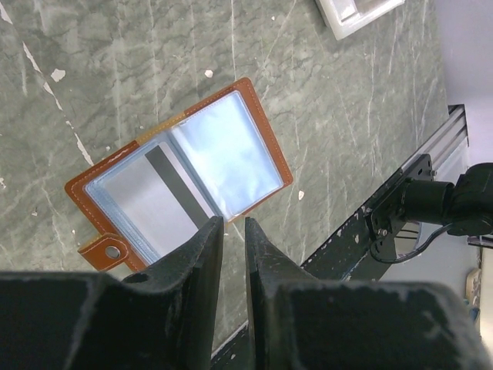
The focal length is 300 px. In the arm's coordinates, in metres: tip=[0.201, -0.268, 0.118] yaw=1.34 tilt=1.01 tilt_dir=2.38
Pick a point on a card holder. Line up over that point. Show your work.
Card holder: at (181, 181)
Where the gripper would land: (167, 207)
Gap right in the picture ≈ 0.011 m
Gap up in the picture ≈ 0.019 m
Picture right, in the arm's axes = (cos(yaw), sin(yaw)) = (cos(1.34), sin(1.34)) = (0.229, 0.973)
Picture up, in the arm's axes = (-sin(yaw), cos(yaw)) = (-0.973, 0.229)
Move = gap right · picture right + gap up · picture up = 0.011 · (0.229, 0.973) + 0.019 · (-0.973, 0.229) = (-0.016, 0.015) m
New position = tip + move = (0.201, -0.268) + (-0.016, 0.015) = (0.185, -0.253) m
Length of the move = √((-0.016)² + 0.015²) = 0.022 m
Lined up before moving (within 0.02 m)? 0.022 ≥ 0.02, so no
